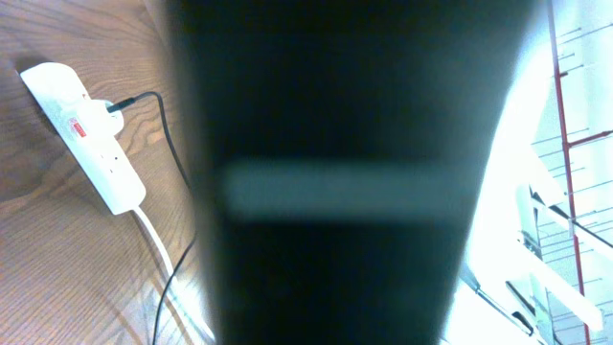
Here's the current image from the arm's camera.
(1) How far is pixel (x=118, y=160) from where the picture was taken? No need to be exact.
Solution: 0.44 metres.
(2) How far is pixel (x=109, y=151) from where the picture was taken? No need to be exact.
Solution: 0.43 metres.
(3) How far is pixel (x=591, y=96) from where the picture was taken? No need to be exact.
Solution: 2.54 metres.
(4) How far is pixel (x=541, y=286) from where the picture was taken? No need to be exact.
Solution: 3.14 metres.
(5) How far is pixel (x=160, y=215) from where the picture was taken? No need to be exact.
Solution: 0.53 metres.
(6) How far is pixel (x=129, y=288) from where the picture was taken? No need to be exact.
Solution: 0.41 metres.
